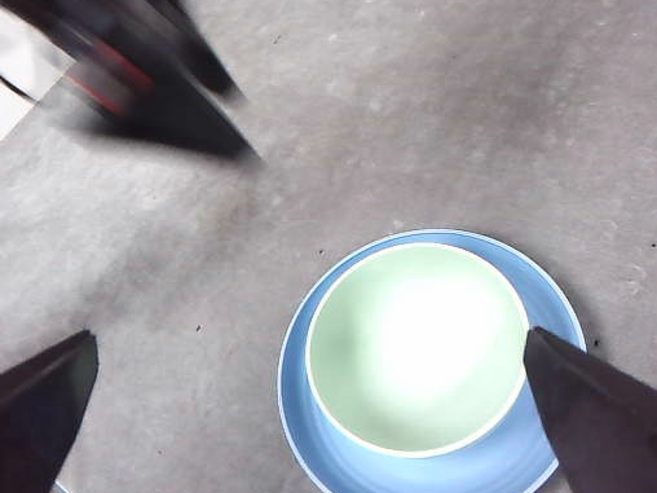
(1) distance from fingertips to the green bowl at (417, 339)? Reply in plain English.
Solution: The green bowl lies roughly 30.7cm from the fingertips.
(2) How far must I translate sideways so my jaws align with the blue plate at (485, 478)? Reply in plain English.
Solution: The left/right gap between the gripper fingers and the blue plate measures 10.2cm to the right.
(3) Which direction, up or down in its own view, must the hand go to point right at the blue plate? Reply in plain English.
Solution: From the wrist cam's viewpoint, getting the tool on the blue plate means going down.
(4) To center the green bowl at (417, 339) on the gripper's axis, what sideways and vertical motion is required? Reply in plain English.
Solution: The in-plane displacement from the gripper axis to the green bowl at (417, 339) amounts to 7.5cm to the right and 16.5cm down.
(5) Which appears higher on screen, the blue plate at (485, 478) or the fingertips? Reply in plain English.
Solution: The fingertips are higher in the picture.
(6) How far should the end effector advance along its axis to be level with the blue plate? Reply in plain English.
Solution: The gripper's remaining advance to be level with the blue plate is 15.9cm.
